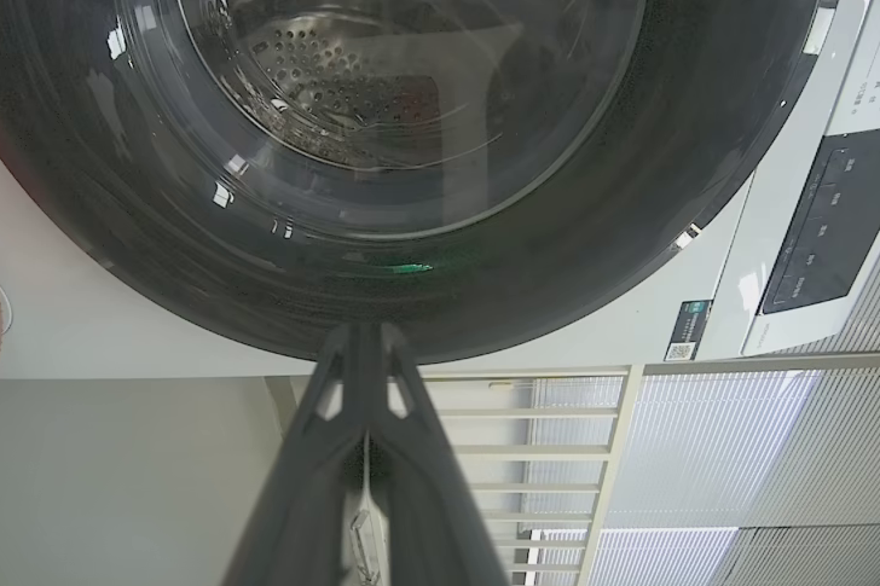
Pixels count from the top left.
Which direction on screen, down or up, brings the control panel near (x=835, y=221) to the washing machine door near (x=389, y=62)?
up
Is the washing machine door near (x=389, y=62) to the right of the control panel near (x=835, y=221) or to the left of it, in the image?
left
